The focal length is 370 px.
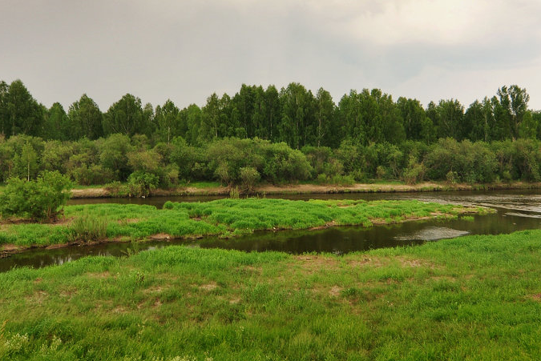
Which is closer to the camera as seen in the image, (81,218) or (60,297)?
(60,297)

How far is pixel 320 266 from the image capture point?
17836 millimetres

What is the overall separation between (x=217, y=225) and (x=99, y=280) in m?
14.3

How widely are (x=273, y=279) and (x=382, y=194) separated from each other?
47345 mm

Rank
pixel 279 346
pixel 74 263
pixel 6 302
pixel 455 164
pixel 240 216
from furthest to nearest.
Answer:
pixel 455 164, pixel 240 216, pixel 74 263, pixel 6 302, pixel 279 346

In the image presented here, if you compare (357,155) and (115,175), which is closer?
(115,175)

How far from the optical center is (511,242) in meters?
20.7

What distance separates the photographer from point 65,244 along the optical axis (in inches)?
926

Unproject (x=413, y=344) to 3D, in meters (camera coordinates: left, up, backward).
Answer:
(-3.28, -3.64, -8.76)

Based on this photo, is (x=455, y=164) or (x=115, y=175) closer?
(x=115, y=175)

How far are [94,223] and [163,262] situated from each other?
9.49 metres

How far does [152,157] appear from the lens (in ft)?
189

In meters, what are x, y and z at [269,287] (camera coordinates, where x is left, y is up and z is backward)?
(-0.02, -3.82, -14.18)

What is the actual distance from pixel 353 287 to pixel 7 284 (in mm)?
12654

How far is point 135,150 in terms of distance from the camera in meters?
61.8

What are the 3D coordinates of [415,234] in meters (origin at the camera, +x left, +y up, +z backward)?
(-10.75, -3.83, -27.42)

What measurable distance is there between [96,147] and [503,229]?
58.9 meters

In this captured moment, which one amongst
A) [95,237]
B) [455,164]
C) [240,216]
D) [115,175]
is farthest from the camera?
[455,164]

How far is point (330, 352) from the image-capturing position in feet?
28.6

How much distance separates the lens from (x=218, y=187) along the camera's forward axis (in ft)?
196

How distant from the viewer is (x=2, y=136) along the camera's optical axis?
67124mm

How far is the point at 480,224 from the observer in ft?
105

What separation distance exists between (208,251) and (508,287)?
13.2 metres
